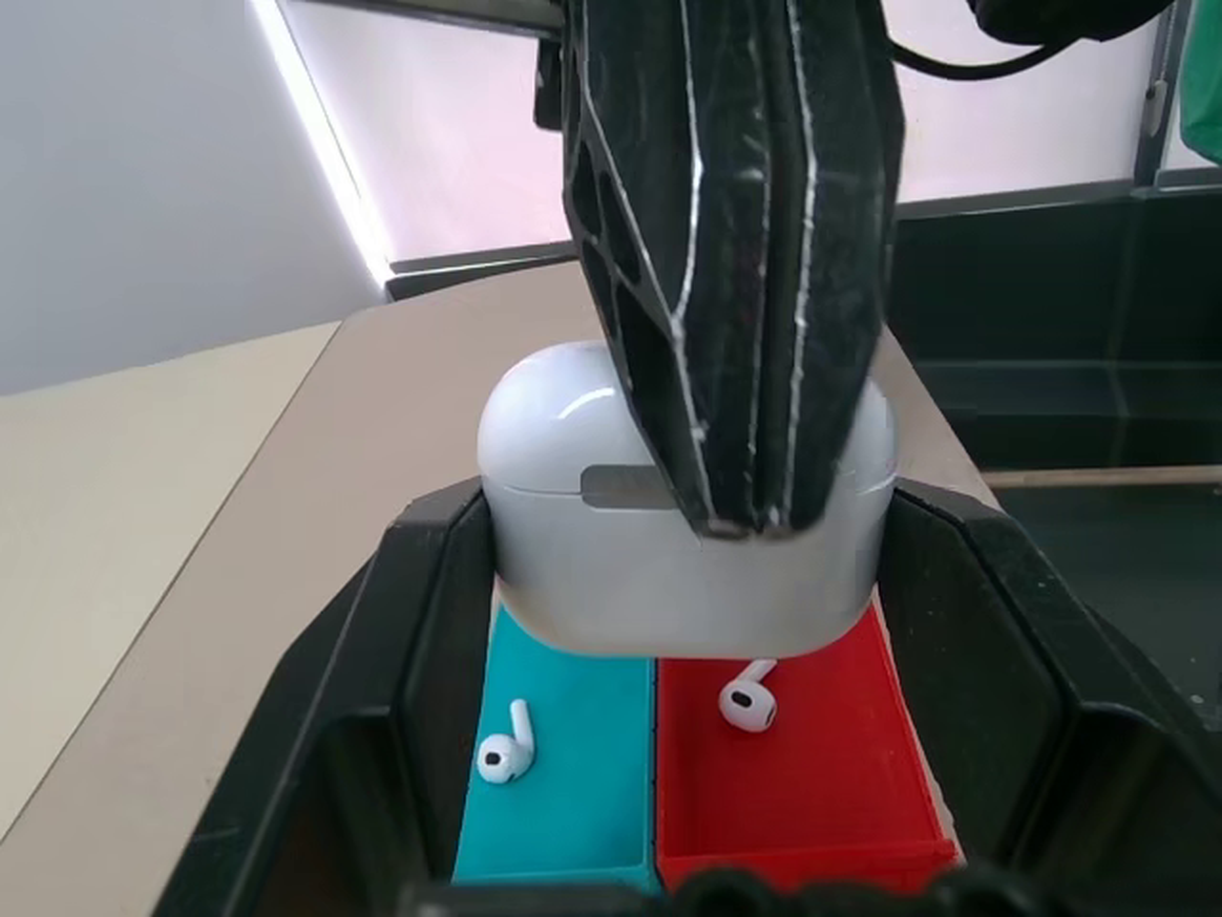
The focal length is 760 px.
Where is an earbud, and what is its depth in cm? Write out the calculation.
Position in the image: (506, 755)
Edge pixels: (486, 780), (530, 722)
Apparent size = sqrt((530 - 486)^2 + (780 - 722)^2) = 73 px
Actual size ≈ 2.4 cm
Distance = focal length * actual size / apparent size = 760 * 2.4 / 73 = 25.0 cm
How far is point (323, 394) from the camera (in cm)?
56.6
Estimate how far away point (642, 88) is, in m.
0.067
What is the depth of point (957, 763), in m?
0.074
